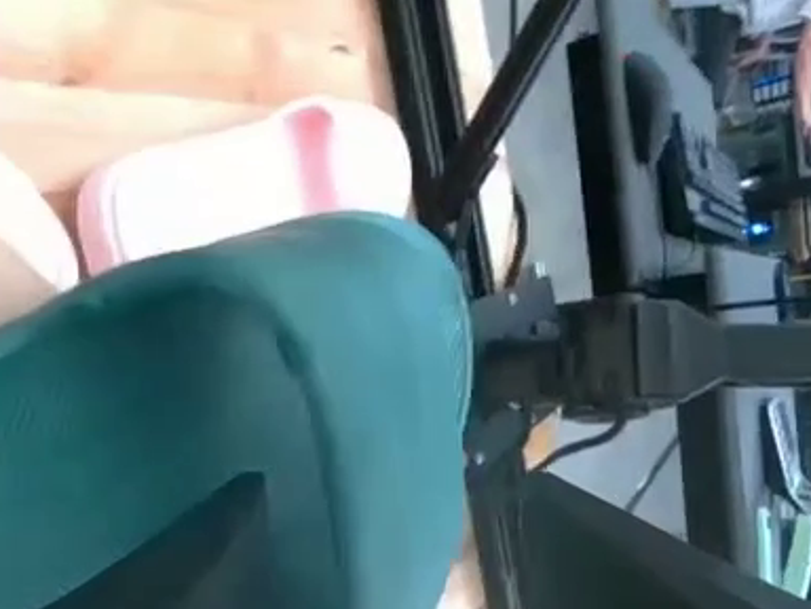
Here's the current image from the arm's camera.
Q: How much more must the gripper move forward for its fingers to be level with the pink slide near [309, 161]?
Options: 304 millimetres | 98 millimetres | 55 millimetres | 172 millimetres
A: 304 millimetres
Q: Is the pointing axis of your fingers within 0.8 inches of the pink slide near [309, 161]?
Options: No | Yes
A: No
